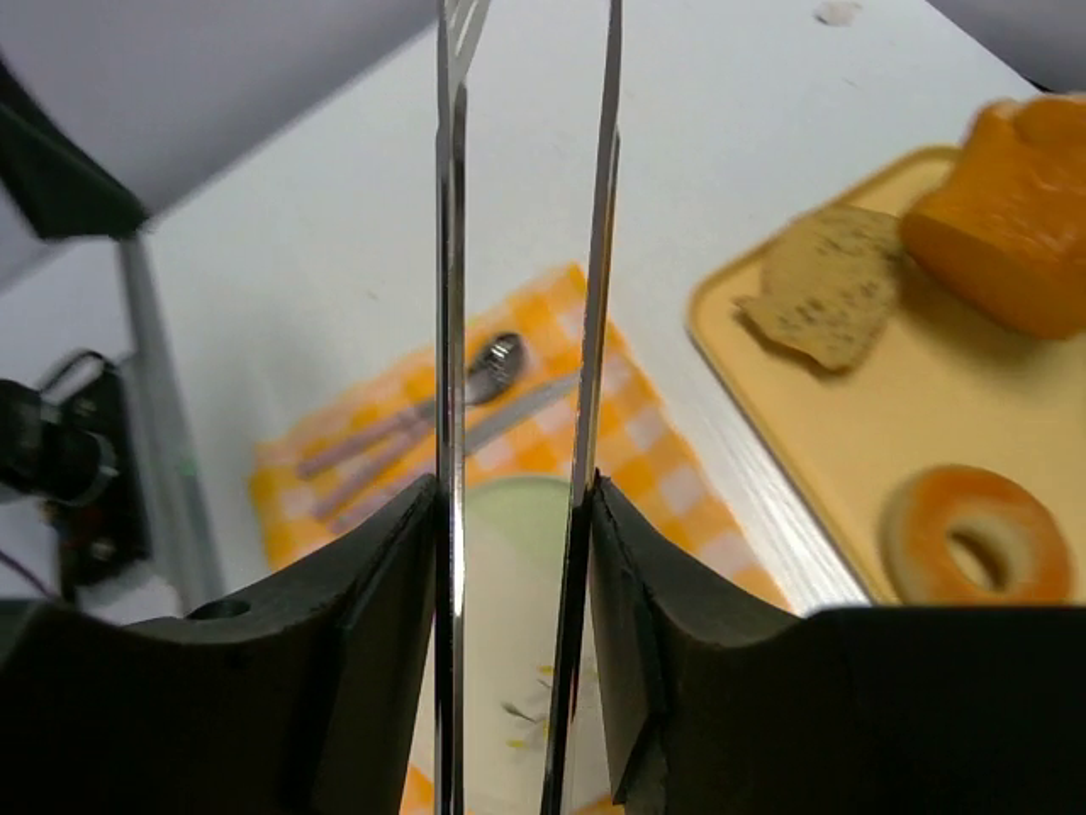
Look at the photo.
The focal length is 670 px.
If the gripper ignored the item closer to the image's top edge, which of the chunky orange loaf or the donut would it pick?
=> the donut
Using the usual image convention with the origin at the top-left corner, which has a smaller row index: the chunky orange loaf or the donut?
=> the chunky orange loaf
